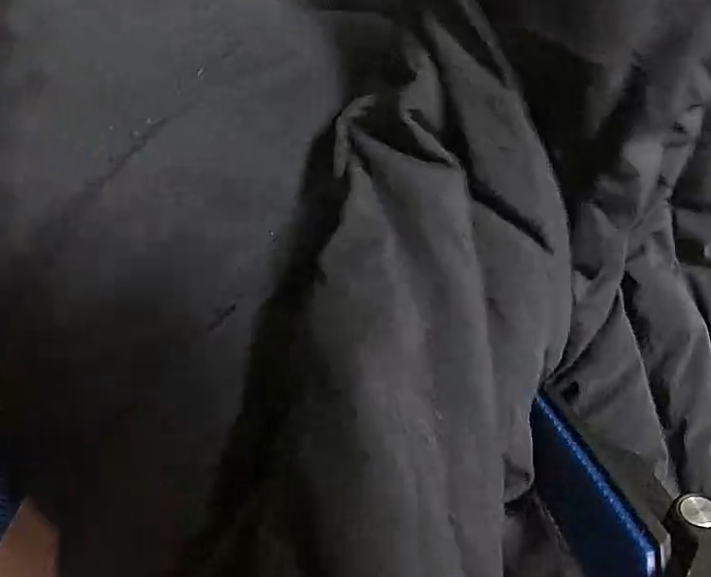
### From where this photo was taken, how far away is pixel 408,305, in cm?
8.3 centimeters

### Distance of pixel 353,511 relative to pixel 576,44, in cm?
8.1 centimeters

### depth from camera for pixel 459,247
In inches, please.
3.4 inches

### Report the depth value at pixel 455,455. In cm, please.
8.3 centimeters

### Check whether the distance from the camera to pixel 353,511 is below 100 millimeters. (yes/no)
Yes

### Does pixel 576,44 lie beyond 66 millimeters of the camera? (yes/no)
Yes

